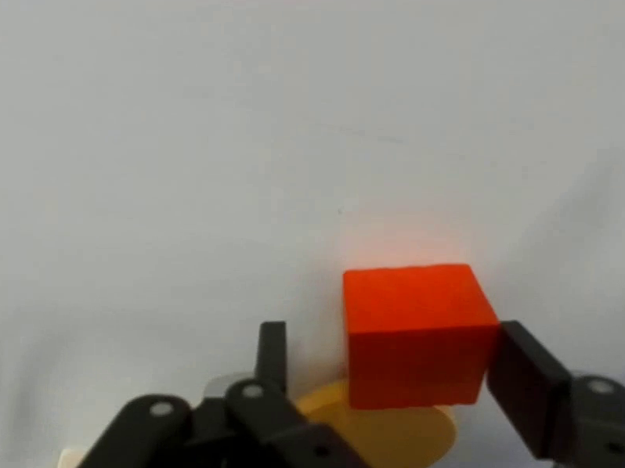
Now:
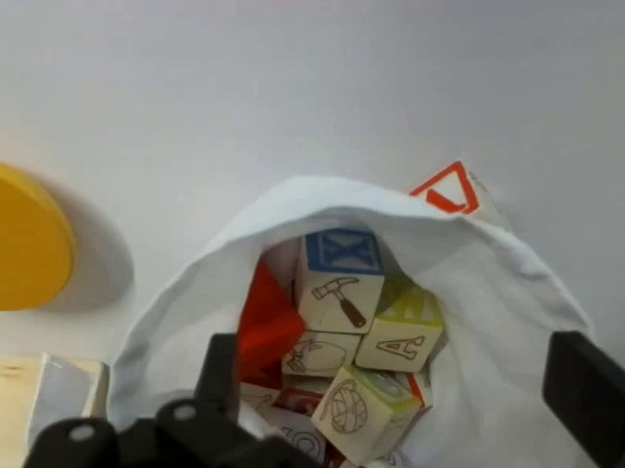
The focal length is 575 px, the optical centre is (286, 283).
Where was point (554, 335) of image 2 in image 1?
on the gripper
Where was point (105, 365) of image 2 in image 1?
out of view
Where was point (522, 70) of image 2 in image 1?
out of view
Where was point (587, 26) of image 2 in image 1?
out of view
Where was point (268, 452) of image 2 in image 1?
on the gripper
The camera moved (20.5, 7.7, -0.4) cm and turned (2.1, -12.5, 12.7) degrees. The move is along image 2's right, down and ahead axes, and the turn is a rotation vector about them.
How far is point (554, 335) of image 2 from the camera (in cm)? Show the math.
In image 1: it moves with the camera, so can't triangulate
Depth by eye ≈ 15.5 cm
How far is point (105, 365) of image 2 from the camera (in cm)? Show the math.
In image 1: out of view, so can't triangulate
Depth by eye ≈ 29.6 cm
